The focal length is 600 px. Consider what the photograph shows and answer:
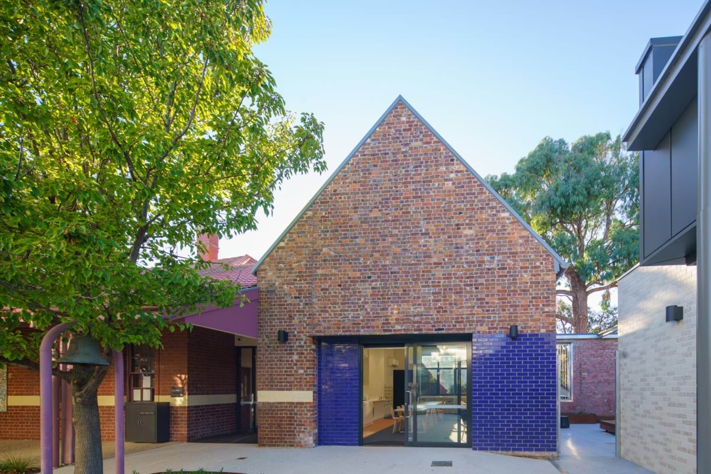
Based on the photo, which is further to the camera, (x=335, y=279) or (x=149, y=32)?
(x=335, y=279)

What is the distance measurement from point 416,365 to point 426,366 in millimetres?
223

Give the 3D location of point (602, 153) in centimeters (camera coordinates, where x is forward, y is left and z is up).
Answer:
(2681, -1100, 370)

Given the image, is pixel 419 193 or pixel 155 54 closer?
pixel 155 54

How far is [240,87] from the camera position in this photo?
9.27 m

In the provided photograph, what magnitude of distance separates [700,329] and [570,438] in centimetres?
1360

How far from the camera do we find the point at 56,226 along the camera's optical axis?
6766 millimetres

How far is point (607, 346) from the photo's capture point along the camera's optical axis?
21781mm

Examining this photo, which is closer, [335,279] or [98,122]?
[98,122]

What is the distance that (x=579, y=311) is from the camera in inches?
1079

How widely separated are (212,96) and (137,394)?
341 inches

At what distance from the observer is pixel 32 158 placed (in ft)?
27.2

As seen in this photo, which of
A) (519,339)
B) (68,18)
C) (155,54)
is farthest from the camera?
(519,339)

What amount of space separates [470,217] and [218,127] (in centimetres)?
589

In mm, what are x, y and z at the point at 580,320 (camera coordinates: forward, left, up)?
(27656, -10342, -3819)

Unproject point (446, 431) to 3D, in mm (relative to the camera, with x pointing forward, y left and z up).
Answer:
(12656, -1909, -4074)

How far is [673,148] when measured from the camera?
689 centimetres

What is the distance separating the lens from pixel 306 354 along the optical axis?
43.1 ft

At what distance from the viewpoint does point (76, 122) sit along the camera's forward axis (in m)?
8.24

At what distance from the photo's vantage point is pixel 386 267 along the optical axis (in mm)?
12852

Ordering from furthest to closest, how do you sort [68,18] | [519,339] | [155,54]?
[519,339] > [155,54] > [68,18]

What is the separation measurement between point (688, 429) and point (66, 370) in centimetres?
964

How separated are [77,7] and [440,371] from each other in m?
9.50
